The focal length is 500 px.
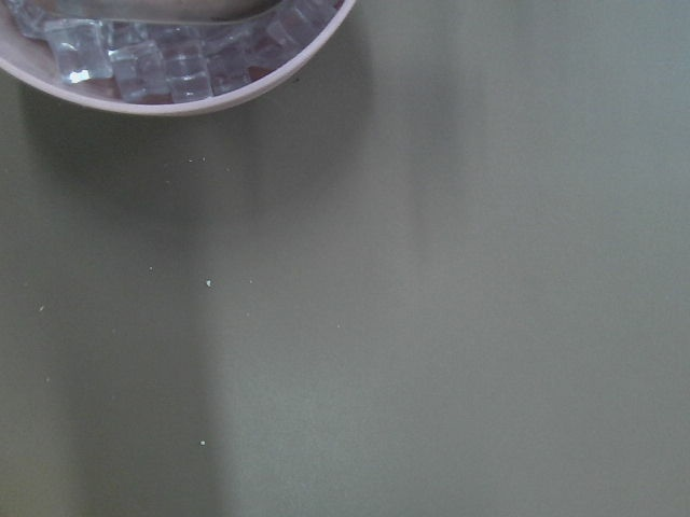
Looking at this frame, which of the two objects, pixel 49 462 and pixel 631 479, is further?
pixel 631 479

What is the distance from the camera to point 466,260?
0.32 m

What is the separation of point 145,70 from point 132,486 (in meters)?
0.24

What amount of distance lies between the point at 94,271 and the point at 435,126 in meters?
0.23

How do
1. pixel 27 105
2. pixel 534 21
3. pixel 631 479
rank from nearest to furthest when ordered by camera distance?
pixel 27 105 < pixel 534 21 < pixel 631 479

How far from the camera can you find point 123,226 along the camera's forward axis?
29.8cm

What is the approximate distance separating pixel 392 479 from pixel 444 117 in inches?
9.19

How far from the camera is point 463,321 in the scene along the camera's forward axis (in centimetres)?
32.0

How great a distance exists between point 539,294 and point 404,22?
0.19 m

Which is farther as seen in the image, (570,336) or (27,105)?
(570,336)

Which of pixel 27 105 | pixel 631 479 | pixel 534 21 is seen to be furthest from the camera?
pixel 631 479

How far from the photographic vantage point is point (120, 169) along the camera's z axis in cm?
29.6

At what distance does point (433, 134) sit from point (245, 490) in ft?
0.83

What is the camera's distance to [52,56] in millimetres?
236

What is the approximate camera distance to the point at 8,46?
0.718ft

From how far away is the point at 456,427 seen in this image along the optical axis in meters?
0.32

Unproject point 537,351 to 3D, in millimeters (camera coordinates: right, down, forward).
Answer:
(125, 62, 325)

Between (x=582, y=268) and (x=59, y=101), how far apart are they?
33.8 cm

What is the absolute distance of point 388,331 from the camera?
316 millimetres

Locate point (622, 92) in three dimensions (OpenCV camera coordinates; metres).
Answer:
(0.178, -0.106, 0.321)

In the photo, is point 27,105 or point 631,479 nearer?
point 27,105

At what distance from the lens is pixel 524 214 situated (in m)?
0.32

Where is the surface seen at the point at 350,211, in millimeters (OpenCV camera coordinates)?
(3, -28, 310)
